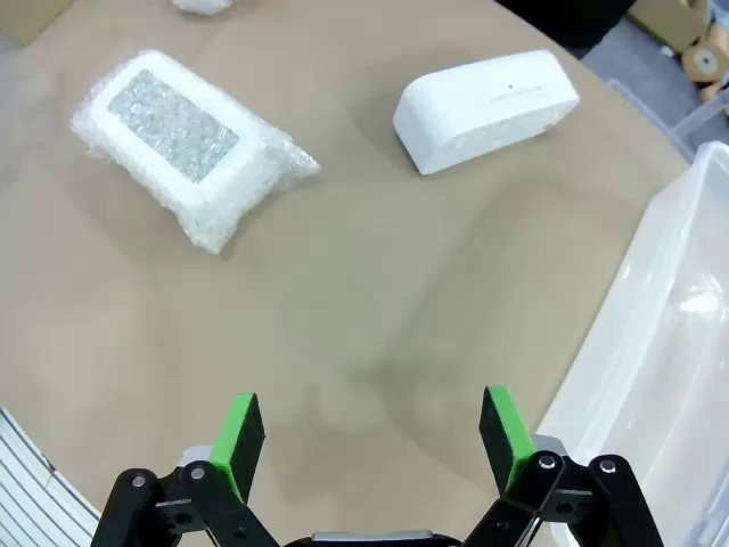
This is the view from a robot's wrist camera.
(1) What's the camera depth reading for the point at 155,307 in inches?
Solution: 10.7 in
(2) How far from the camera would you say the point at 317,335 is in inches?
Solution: 11.0 in
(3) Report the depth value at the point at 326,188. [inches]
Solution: 11.7 in
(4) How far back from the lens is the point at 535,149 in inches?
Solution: 12.7 in
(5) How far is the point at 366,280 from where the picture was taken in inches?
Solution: 11.4 in
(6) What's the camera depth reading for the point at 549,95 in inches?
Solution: 10.0 in
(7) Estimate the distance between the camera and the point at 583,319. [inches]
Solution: 11.9 in
